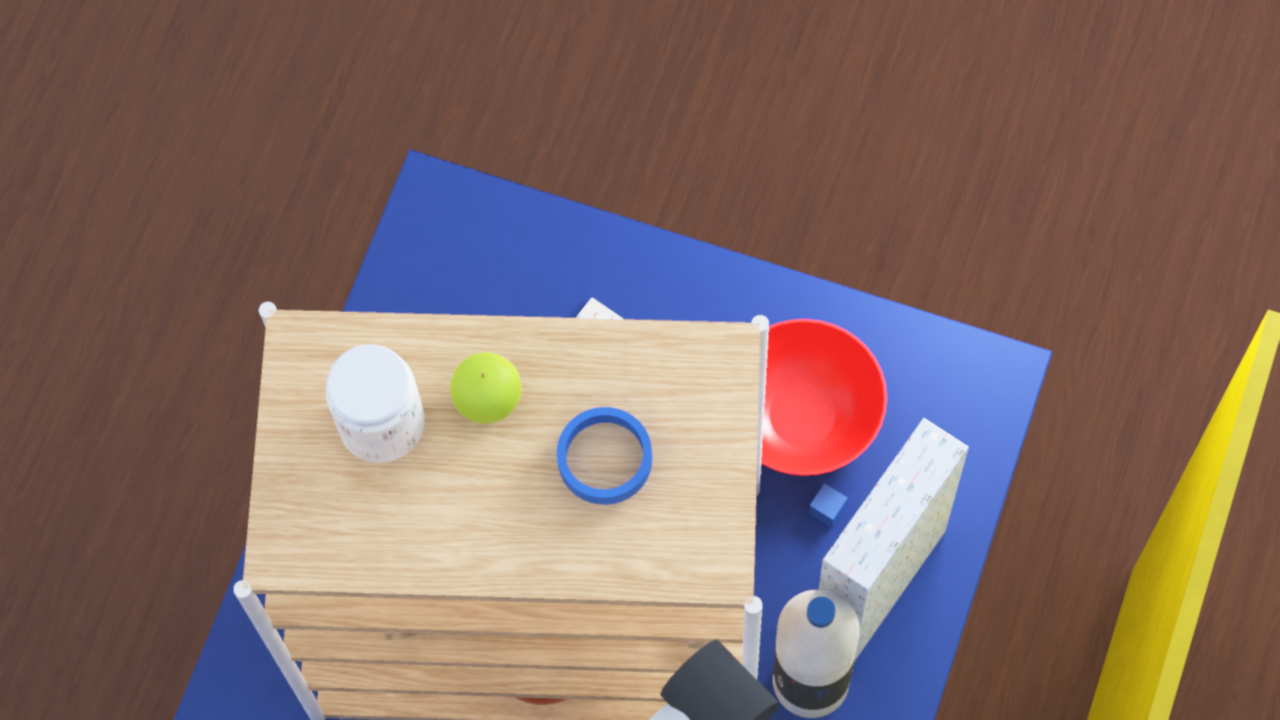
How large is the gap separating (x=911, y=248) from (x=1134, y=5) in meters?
0.543

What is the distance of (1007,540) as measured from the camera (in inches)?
159.57

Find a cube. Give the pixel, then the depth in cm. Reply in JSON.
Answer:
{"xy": [828, 505], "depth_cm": 324.8}

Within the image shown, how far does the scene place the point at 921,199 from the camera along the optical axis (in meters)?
4.242

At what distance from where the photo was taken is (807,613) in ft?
9.568

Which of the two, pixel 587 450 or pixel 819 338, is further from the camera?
pixel 819 338

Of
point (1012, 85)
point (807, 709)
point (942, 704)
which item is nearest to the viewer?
point (807, 709)

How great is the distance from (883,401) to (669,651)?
0.482m

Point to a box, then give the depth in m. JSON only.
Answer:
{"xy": [895, 527], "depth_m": 2.942}

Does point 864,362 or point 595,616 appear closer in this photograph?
point 595,616

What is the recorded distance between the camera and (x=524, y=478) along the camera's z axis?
2.719 metres

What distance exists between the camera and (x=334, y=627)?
9.231 ft

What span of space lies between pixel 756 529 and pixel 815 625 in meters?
0.363

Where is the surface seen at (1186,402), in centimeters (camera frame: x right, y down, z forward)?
(80.8, 6.3, 412.0)

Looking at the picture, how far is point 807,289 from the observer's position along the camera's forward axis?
3.375 m

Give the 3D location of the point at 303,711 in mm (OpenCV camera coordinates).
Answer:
(-388, 405, 3211)

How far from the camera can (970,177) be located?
4252 mm

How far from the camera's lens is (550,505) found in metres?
2.709

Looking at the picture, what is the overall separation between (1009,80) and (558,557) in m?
1.850
